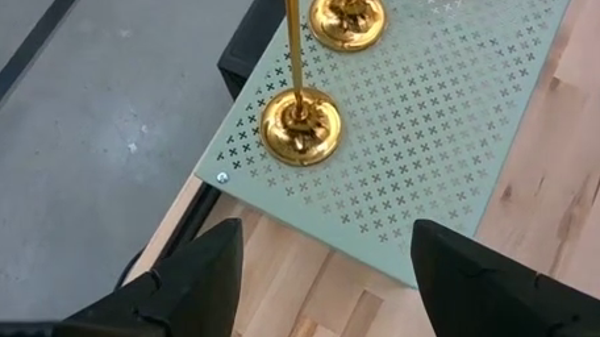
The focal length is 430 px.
the gold candle stick holder located at (300, 120) range from camera: 336 millimetres
